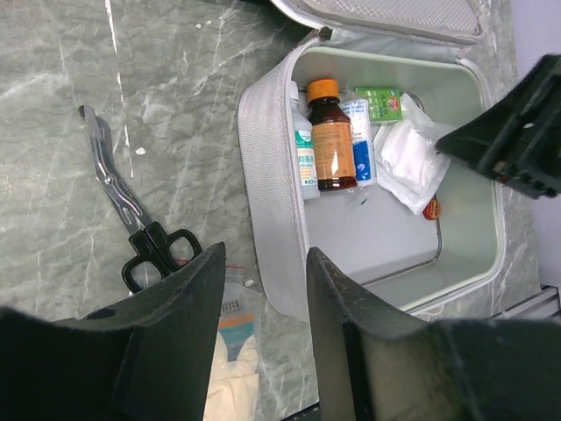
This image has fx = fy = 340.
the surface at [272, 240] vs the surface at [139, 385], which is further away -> surface at [272, 240]
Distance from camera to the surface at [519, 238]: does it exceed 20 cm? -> yes
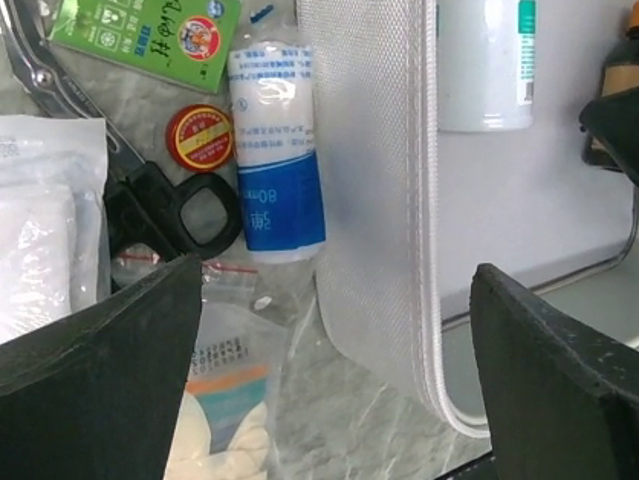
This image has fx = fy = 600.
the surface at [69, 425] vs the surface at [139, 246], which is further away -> surface at [139, 246]
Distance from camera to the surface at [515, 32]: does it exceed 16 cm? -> yes
